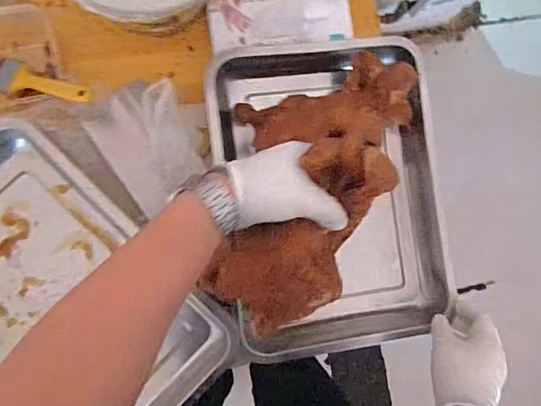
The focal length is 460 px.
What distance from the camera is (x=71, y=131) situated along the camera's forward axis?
0.551 metres

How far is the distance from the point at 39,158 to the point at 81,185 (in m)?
0.063

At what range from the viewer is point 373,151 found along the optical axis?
16.40 inches

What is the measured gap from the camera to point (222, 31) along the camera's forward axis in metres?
0.585

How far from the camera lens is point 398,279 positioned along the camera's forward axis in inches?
25.27

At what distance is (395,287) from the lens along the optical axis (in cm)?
64.3

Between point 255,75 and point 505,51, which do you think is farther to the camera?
point 505,51

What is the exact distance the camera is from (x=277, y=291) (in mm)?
438

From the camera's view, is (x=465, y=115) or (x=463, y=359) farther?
(x=465, y=115)

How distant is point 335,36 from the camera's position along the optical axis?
60.5 centimetres

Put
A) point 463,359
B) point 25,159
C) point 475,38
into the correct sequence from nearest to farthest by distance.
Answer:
1. point 463,359
2. point 25,159
3. point 475,38

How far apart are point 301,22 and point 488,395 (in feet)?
1.600

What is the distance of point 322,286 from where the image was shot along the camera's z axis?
1.432ft

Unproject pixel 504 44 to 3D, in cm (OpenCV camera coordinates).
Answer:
(82.0, -55.3, 151.0)

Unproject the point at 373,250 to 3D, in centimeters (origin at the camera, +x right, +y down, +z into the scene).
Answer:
(14.8, 6.5, 64.9)

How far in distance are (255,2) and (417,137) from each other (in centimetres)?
28.0

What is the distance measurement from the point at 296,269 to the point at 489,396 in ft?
0.872

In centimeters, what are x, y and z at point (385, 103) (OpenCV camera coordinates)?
(14.5, -12.5, 55.4)

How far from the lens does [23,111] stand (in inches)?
21.10

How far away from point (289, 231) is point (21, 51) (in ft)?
1.412

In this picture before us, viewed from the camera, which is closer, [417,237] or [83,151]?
[83,151]

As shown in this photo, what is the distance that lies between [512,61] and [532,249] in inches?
26.93

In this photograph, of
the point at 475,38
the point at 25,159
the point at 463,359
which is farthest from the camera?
the point at 475,38
